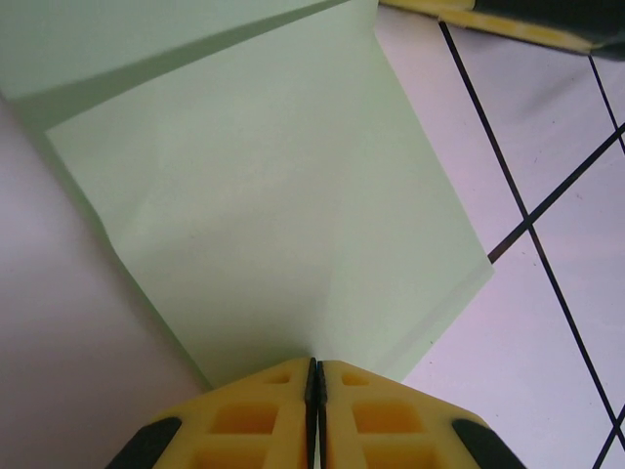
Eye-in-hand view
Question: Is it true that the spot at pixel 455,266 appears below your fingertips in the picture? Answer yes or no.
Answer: No.

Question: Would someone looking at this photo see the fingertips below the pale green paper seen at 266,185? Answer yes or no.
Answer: Yes.

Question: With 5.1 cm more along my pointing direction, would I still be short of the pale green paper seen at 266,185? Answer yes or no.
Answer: No

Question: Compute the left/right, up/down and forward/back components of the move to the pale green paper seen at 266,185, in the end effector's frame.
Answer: In the tool frame, the offset from the fingertips to the pale green paper seen at 266,185 is 13 mm left, 41 mm up and 24 mm forward.

